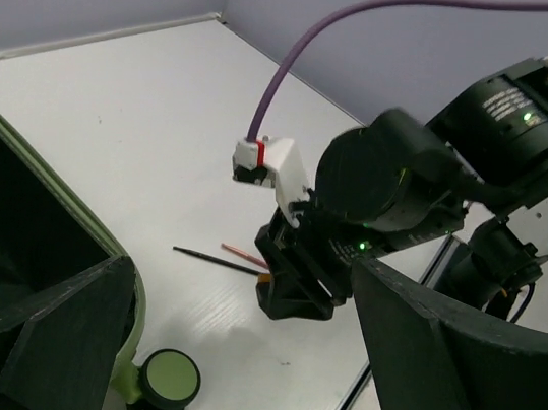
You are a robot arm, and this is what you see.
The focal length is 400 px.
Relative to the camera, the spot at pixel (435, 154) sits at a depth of 222mm.
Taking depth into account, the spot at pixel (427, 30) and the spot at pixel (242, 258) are 563mm apart.
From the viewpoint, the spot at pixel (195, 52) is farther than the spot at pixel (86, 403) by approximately 713mm.
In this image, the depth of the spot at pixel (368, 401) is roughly 440mm.
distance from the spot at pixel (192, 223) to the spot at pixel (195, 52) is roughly 452mm
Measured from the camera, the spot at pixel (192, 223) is 523mm away.
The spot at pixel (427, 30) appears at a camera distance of 752mm.
